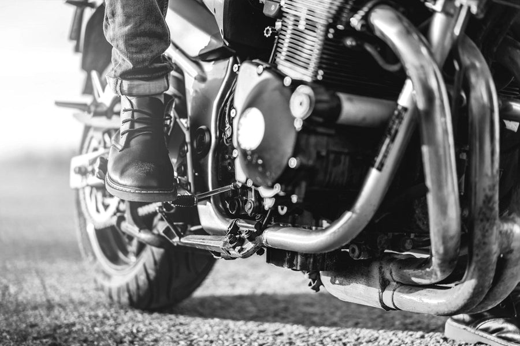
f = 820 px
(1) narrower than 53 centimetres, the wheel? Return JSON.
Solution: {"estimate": true}
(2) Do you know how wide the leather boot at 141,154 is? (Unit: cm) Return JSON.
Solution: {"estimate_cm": 12}
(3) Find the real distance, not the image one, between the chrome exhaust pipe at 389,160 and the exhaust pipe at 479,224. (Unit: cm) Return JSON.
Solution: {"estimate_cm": 17}
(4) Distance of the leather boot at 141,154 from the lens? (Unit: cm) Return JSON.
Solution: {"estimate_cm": 163}
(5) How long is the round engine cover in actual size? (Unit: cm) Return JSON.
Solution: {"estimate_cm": 20}
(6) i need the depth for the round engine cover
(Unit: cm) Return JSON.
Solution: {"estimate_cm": 137}
